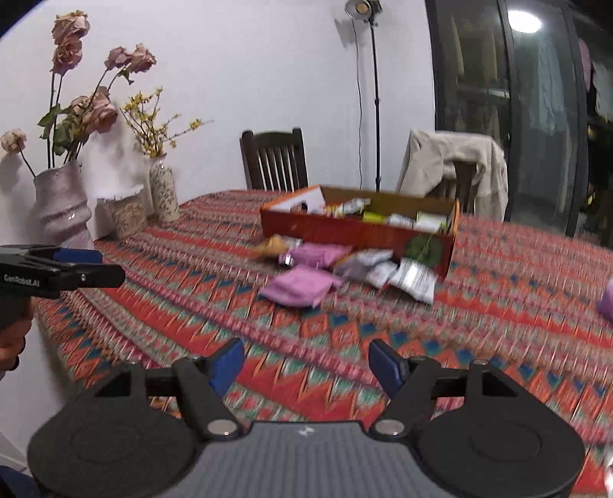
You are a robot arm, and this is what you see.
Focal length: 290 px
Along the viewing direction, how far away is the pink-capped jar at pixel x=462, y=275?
can't see any pink-capped jar
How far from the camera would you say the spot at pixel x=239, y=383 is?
23.6 cm
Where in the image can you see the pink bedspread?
can't see any pink bedspread
